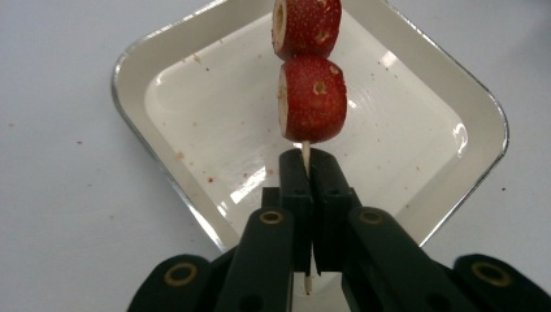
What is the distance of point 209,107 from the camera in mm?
141

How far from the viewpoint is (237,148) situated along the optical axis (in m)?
0.134

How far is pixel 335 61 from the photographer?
0.160m

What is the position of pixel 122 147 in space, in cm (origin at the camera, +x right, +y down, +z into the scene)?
(-7.2, -0.4, 13.1)

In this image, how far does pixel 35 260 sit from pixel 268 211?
10.4 cm

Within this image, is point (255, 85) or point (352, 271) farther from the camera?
point (255, 85)

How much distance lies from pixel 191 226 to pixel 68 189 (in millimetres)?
57

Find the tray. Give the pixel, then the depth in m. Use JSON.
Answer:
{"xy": [202, 172], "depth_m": 0.129}

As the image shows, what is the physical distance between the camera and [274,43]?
0.105 metres

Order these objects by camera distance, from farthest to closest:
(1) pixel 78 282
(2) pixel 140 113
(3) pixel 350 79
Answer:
(3) pixel 350 79 > (2) pixel 140 113 > (1) pixel 78 282

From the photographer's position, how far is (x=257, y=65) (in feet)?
0.501

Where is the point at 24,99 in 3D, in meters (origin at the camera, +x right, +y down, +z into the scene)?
(-0.121, -0.027, 0.135)

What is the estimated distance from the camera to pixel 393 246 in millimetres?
60

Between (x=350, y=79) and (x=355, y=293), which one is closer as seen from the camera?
(x=355, y=293)

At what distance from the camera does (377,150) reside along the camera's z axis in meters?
0.143

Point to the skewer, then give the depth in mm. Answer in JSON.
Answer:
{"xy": [306, 152], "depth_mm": 96}

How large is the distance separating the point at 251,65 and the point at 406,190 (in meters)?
0.102

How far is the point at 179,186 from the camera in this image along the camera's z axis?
0.110 m

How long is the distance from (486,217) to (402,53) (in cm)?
9.9
